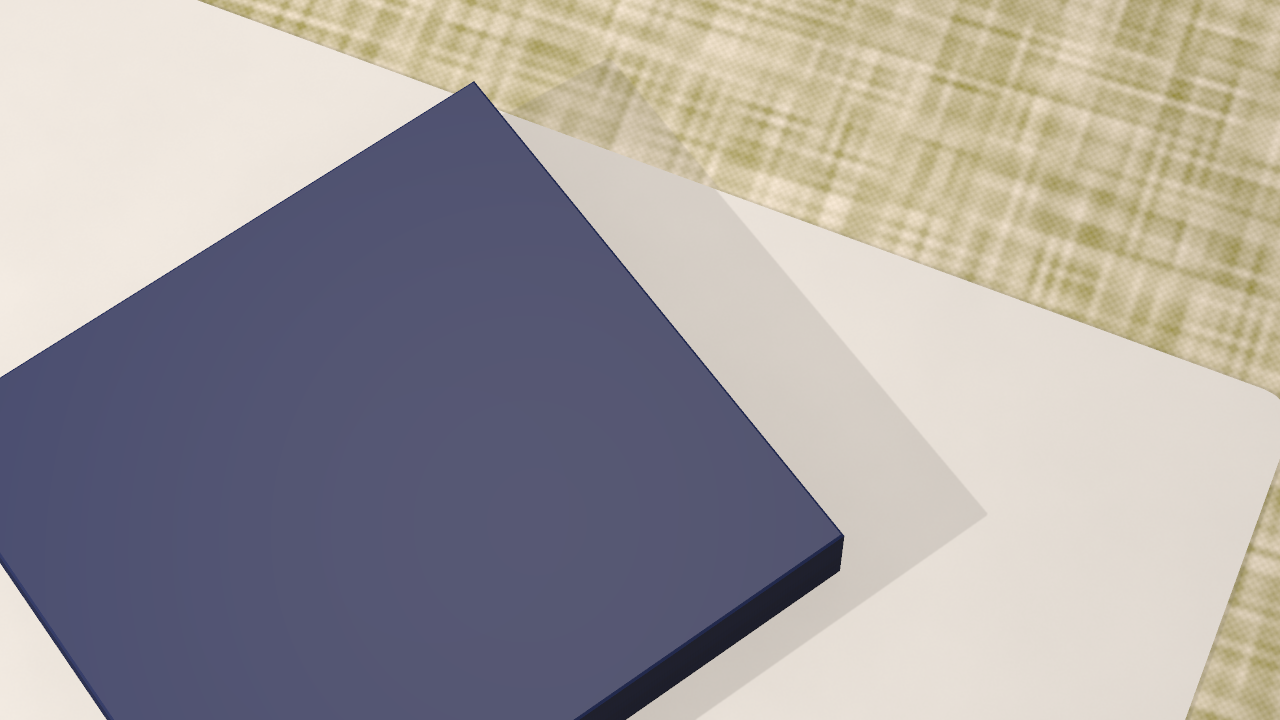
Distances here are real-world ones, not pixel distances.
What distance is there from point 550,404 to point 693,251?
9.0 centimetres

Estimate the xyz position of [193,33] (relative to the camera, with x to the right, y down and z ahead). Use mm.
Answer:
(-155, -114, 1053)

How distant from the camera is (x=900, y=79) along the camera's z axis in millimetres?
1043

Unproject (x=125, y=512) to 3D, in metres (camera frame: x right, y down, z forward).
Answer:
(-0.160, 0.047, 0.943)

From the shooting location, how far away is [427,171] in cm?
99.3

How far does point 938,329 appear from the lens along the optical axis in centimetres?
100.1

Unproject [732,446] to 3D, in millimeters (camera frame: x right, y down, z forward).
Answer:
(29, 27, 950)

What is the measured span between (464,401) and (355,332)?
0.043m

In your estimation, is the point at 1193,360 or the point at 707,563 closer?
the point at 707,563

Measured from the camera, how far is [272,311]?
0.972 meters

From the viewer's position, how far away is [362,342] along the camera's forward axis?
967 mm

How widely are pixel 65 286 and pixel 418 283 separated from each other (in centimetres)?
12.6

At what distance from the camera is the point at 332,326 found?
969mm

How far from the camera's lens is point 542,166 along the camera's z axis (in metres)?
0.993

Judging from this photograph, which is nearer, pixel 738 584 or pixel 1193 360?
pixel 738 584

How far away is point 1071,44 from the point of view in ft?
3.437

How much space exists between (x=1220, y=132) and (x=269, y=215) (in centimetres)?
32.3

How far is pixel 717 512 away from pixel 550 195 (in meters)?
0.124

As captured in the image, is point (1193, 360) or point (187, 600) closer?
point (187, 600)

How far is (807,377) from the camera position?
0.994 m

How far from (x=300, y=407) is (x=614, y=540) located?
0.109 m
